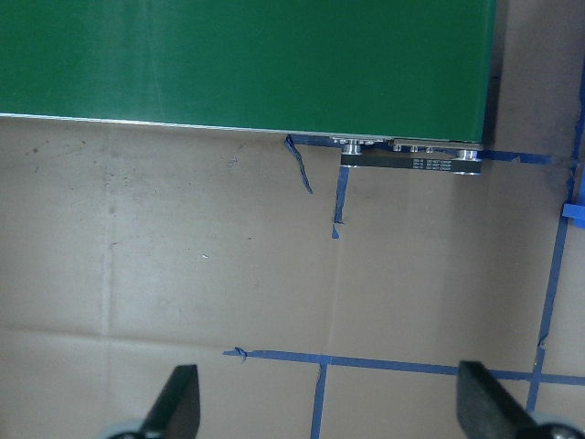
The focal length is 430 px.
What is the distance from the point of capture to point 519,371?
473mm

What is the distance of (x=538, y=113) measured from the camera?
43.5 cm

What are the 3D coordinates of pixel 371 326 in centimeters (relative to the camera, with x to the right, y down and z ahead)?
(8.5, 11.9, 47.0)

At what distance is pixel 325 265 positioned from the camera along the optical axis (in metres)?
0.462

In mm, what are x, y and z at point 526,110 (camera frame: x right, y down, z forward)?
(239, -112, 435)

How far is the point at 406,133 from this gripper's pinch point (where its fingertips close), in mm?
264

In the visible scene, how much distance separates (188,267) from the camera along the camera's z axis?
0.466 metres

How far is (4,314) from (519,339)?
1.893ft

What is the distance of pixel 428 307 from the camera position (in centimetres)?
46.6

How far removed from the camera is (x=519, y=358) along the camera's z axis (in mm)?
471

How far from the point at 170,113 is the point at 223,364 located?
279 mm

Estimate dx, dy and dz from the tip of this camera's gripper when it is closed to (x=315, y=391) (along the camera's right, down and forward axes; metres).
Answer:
(0.012, 0.138, 0.322)

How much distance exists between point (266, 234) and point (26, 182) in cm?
26.5

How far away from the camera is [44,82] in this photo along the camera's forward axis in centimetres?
37.6

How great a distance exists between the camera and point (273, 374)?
0.480 m

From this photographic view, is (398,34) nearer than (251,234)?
Yes

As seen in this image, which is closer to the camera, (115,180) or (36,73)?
(36,73)

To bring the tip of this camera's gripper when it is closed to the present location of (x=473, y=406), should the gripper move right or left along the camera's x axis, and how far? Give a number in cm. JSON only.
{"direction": "right", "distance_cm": 4.4}

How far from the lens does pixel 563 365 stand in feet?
1.545

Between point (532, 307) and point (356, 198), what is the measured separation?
0.227 m

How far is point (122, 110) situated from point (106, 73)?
34 mm

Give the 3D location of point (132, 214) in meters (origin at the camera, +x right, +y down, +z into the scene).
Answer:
(-0.175, -0.005, 0.459)

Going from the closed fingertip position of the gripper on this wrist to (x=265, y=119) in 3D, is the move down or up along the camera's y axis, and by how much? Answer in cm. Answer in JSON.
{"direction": "up", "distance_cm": 14.5}

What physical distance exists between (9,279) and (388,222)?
42.4 centimetres

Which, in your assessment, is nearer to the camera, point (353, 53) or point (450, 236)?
point (353, 53)
